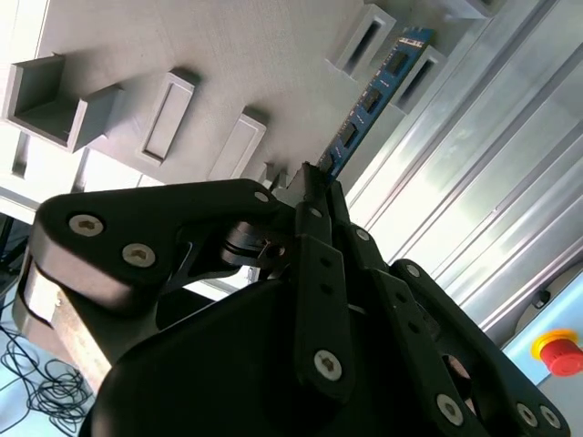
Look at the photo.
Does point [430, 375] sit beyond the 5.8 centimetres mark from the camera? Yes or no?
yes
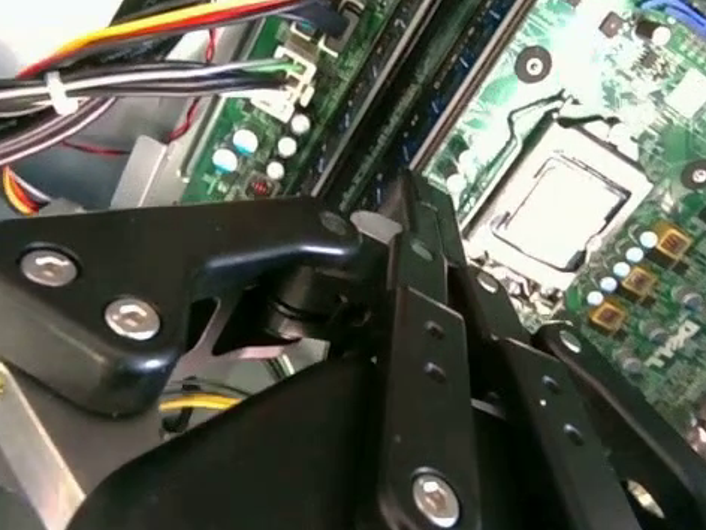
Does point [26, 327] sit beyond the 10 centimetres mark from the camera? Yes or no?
no
